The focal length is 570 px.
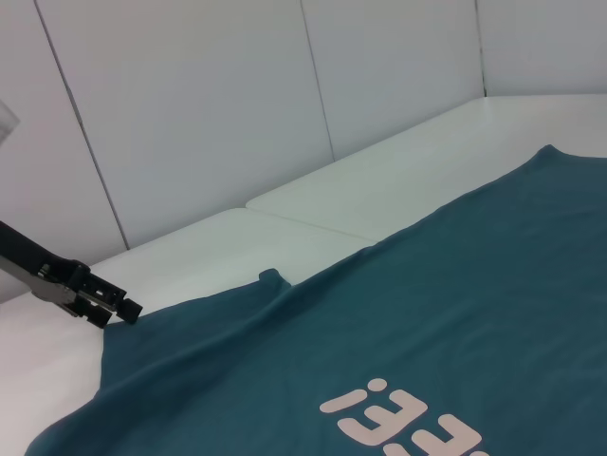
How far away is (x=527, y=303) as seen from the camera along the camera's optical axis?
46.5cm

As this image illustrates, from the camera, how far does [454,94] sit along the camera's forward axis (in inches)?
45.02

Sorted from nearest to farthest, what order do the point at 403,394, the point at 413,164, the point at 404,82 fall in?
the point at 403,394, the point at 413,164, the point at 404,82

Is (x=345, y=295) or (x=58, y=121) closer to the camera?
(x=345, y=295)

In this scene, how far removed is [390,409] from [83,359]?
0.316 m

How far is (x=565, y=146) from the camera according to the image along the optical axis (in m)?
0.801

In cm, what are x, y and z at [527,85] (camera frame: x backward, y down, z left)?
(-109.0, -27.2, -41.1)

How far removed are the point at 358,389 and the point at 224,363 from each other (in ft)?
0.391

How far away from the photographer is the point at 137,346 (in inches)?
21.30

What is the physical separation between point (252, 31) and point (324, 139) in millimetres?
220

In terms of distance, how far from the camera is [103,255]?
83.0 cm

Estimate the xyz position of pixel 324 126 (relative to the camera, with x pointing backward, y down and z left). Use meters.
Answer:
(-0.990, -0.178, -0.027)

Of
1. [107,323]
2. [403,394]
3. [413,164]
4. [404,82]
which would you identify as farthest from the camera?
[404,82]

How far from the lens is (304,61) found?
0.935 meters

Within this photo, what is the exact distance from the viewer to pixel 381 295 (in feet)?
1.730

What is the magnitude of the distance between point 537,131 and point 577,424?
655mm

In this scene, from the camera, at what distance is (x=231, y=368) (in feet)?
1.512

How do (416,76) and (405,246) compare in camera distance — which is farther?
(416,76)

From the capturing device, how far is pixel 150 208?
851 millimetres

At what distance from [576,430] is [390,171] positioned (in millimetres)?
596

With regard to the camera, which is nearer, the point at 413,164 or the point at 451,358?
the point at 451,358

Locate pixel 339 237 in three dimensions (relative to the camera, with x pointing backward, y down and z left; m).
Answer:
(-0.690, 0.009, -0.036)

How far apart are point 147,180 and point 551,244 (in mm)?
554
